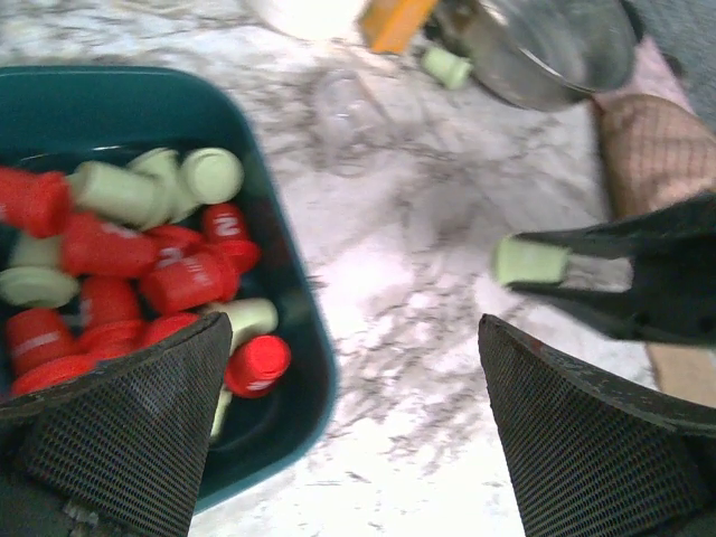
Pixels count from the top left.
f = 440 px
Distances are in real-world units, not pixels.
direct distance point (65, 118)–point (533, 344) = 28.8 cm.
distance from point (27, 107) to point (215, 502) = 23.5 cm.
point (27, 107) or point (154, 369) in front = Point (154, 369).
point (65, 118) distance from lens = 26.0 cm.
